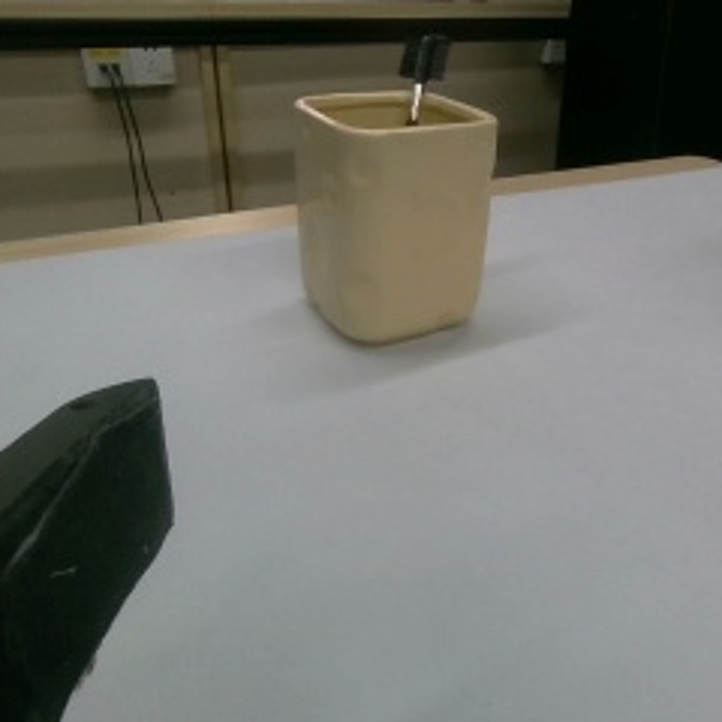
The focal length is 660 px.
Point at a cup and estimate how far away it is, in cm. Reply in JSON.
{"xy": [392, 175], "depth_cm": 28.4}
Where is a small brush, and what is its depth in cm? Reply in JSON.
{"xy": [422, 67], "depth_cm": 34.6}
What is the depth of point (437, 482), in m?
0.253
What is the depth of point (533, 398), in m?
0.304
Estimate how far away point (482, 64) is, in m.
1.698
